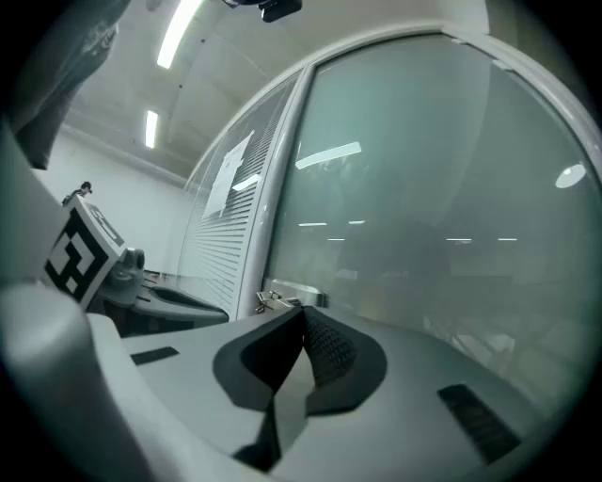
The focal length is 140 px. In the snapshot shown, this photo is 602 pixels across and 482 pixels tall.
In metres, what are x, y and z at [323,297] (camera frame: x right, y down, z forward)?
(0.038, 0.106, 0.244)

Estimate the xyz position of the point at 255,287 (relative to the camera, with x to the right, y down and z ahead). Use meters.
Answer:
(-0.114, 0.121, 0.328)

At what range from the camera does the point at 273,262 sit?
1.133 feet

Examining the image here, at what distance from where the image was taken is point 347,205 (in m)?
0.26

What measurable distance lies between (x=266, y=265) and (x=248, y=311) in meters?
0.12

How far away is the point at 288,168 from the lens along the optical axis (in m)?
0.39

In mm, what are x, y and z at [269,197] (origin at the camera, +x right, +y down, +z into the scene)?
(-87, -109, 366)

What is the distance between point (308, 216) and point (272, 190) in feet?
0.46

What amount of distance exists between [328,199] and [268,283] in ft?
0.78

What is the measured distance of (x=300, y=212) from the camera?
12.90 inches

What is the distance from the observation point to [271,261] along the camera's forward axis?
1.148 ft

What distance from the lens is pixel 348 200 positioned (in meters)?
0.26

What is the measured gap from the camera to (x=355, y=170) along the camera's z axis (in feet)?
0.86

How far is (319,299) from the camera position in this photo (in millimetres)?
239

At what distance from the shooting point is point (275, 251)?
34.9 cm
